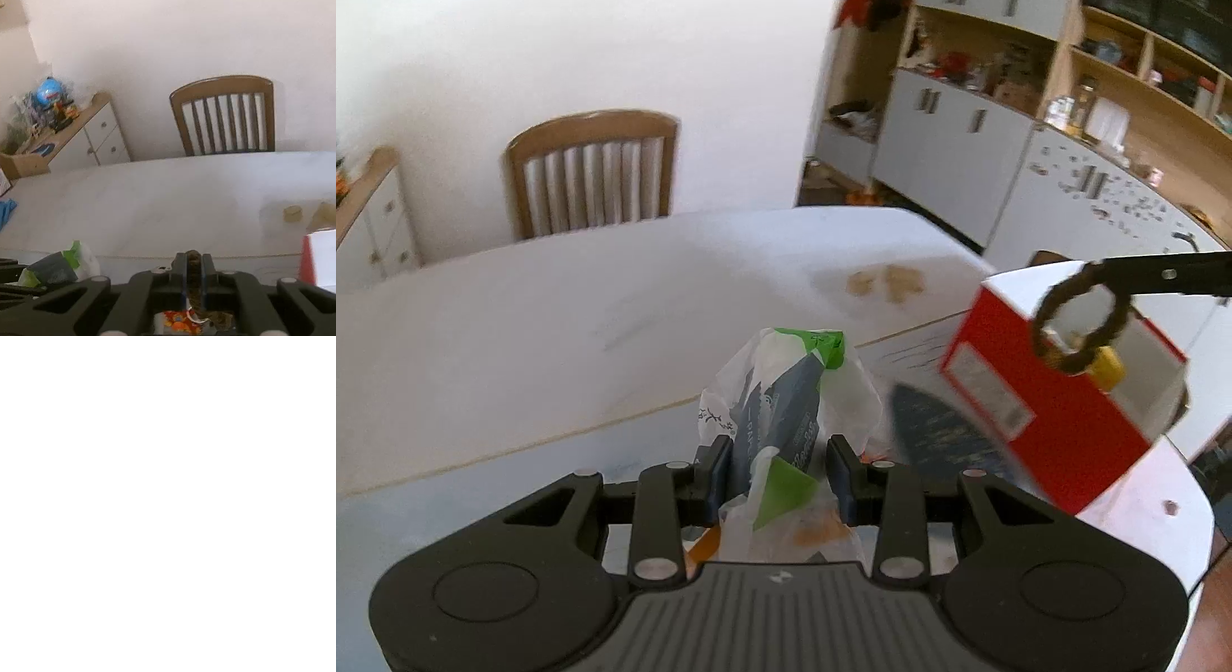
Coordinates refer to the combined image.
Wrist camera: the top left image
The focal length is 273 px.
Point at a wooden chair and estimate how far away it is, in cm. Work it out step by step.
Pixel: (225, 116)
Edges: (174, 118), (274, 112)
Size in pixels = sqrt((274 - 174)**2 + (118 - 112)**2) = 100 px
Physical size ~ 44.5 cm
Depth = focal length * physical size / size in pixels = 273 * 44.5 / 100 = 121.5 cm
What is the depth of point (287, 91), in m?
1.148
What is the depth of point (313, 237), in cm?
27.7
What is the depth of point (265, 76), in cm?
112.3
